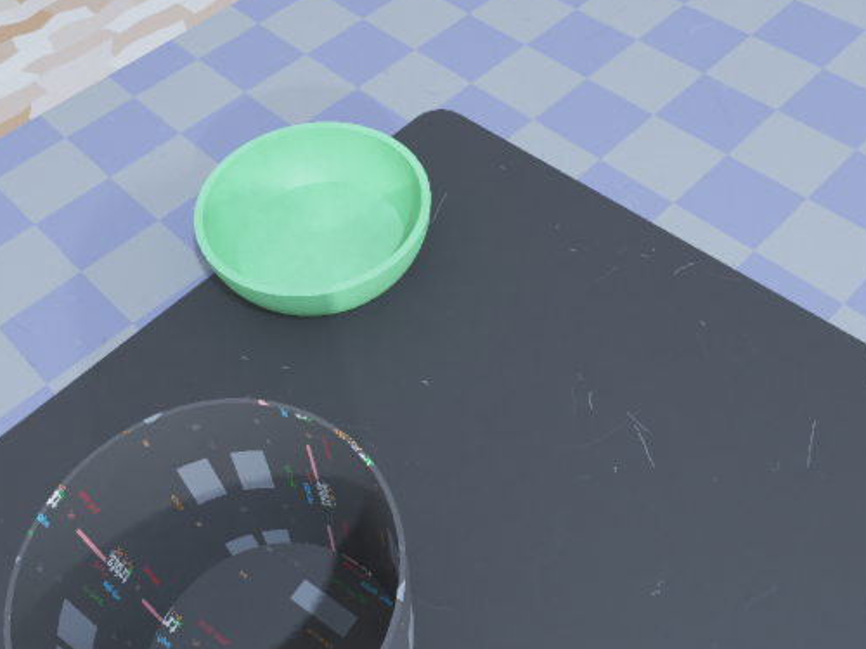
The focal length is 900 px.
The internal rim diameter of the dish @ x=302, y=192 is 3.9 inches.
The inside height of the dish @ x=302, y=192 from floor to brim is 1.1 inches.
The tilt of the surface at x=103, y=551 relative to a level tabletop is 88 deg.
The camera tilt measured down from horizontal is 54 deg.
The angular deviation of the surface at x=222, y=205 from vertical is 17 deg.
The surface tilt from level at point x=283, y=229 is 0 deg.
